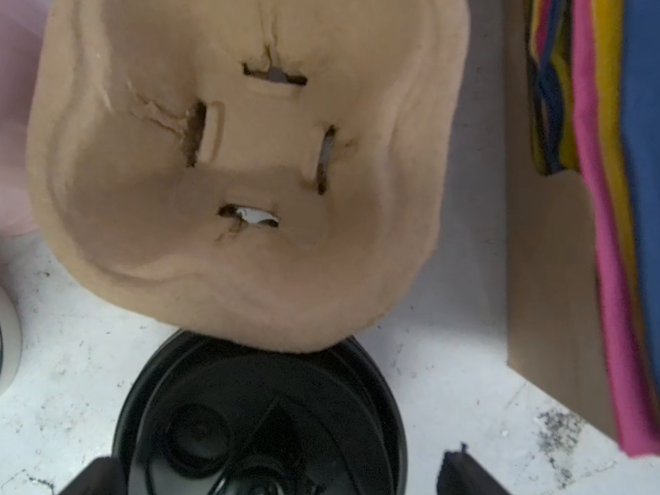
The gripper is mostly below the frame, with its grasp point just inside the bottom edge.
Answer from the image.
How far must you still advance to be level with the black lid at x=262, y=442, in centimeters? Number only.
1.4
Determine the left-right offset of the black lid at x=262, y=442 from the fingertips. Report lengths in centimeters. Number only. Count right as positive.
-0.5
